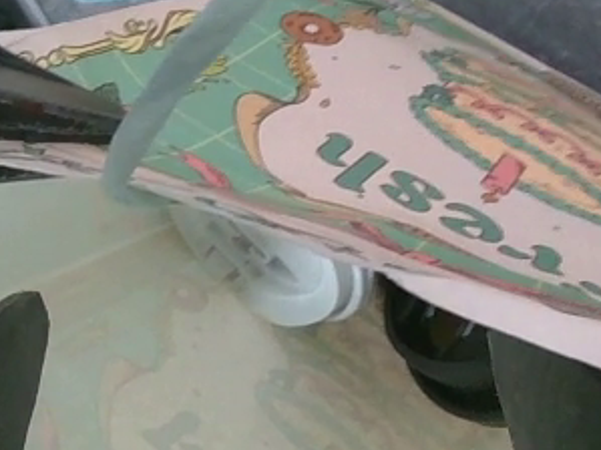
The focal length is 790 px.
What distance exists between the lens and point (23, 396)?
0.136 meters

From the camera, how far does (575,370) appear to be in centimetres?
11.1

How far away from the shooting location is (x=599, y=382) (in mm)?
102

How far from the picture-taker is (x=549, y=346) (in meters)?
0.119

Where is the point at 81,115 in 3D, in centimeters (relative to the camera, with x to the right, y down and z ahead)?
(-4.1, -2.0, 14.4)

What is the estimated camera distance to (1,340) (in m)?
0.125

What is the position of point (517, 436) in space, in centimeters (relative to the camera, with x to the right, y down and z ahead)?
(3.7, 3.6, 13.6)

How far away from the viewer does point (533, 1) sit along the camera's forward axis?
341 mm

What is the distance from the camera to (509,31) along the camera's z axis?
1.143ft

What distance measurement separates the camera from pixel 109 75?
0.191m

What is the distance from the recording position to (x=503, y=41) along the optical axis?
0.350m
